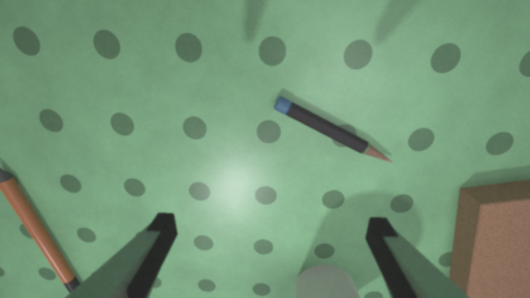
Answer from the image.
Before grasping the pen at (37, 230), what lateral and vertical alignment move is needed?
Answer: Left 208 mm; down 91 mm.
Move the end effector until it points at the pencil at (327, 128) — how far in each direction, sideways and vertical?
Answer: Right 38 mm; up 8 mm.
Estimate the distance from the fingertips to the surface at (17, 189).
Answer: 240 mm.
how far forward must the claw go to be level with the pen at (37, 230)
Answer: 93 mm.
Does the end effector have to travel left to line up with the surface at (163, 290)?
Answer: Yep.
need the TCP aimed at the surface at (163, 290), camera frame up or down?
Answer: Down.
